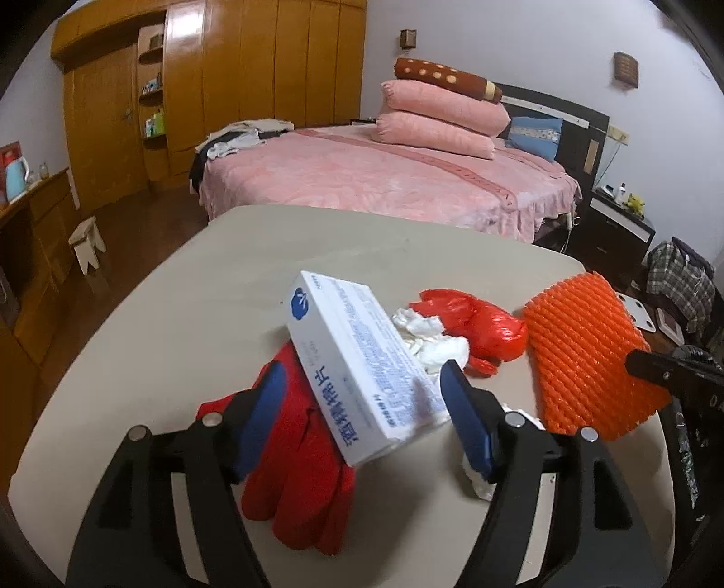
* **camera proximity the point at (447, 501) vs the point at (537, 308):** point at (447, 501)
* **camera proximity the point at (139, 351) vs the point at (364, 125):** point at (139, 351)
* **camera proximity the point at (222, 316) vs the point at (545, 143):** point at (222, 316)
